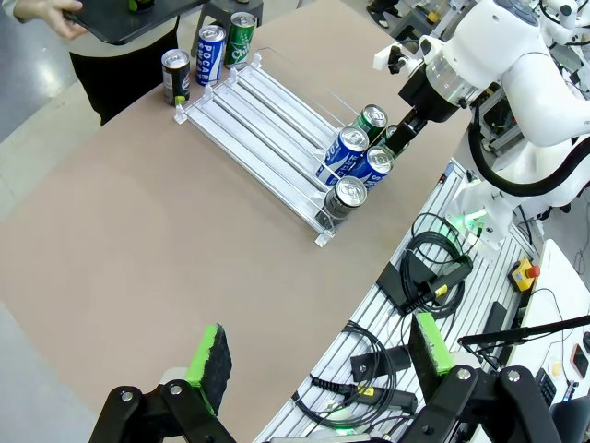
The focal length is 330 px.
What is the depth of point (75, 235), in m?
0.489
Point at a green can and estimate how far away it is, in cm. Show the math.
Position in the image: (371, 120)
Endpoints: (359, 113), (382, 131)
Span in the image = √((382 − 359)² + (131 − 113)²) = 29 px
Physical span ≈ 5.1 cm
Depth = focal length × physical span ÷ span in the image = 330 × 5.1 ÷ 29 = 58.0 cm
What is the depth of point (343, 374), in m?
0.687
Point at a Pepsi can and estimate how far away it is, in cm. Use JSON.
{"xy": [212, 36], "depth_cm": 54.1}
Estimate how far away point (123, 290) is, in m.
0.490
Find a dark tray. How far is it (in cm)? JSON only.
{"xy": [107, 18], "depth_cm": 45.0}
